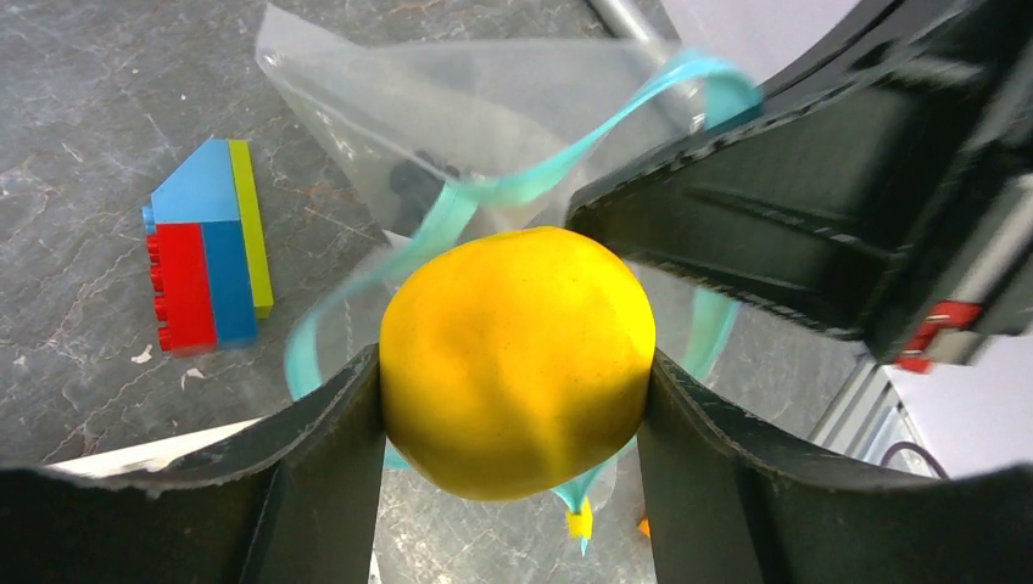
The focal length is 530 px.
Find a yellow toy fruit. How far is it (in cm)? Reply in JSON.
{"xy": [517, 359], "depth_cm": 11.2}
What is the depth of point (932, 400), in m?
0.627
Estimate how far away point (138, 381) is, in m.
0.265
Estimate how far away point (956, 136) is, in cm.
10.9
